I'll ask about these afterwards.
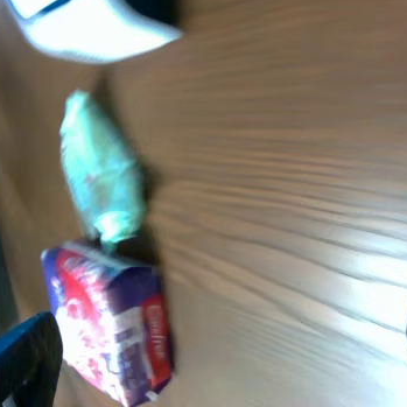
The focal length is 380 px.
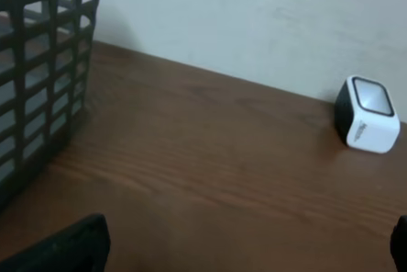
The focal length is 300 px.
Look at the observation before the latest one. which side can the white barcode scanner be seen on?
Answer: Left
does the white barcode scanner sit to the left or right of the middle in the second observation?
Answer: Right
